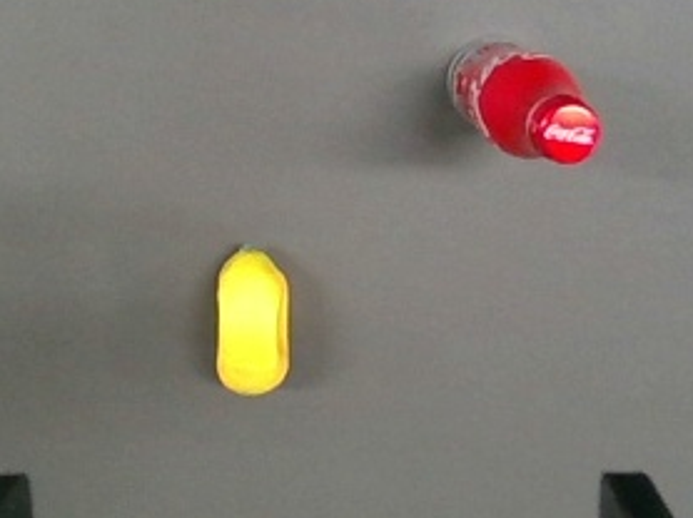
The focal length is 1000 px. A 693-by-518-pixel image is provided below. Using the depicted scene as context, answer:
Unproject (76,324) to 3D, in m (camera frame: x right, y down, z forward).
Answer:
(-0.168, 0.040, 0.626)

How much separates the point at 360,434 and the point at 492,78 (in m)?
0.27

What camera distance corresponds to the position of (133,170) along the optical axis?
59.6 centimetres

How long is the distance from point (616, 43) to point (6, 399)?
1.441ft

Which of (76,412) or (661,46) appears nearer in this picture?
(661,46)

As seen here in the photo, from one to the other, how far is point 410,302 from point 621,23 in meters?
0.22

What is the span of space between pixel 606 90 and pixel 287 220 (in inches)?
8.38

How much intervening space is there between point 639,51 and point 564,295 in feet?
0.53

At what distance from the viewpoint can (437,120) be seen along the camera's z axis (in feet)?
1.96

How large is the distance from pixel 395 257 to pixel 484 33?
14.9cm

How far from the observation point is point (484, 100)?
492mm

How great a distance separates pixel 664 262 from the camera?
0.63 metres

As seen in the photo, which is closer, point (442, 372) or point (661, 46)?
point (661, 46)

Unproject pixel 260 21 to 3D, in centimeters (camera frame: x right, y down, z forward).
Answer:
(-5.1, -14.0, 57.2)

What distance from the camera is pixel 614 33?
58.5cm

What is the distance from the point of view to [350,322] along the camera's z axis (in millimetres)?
632

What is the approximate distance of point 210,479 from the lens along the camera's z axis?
0.66 m

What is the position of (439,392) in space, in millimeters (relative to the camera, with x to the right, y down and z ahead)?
(61, 86, 651)

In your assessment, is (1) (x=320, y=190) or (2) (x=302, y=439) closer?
(1) (x=320, y=190)

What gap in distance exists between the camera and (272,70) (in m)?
0.58

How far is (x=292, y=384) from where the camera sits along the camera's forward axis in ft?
2.12
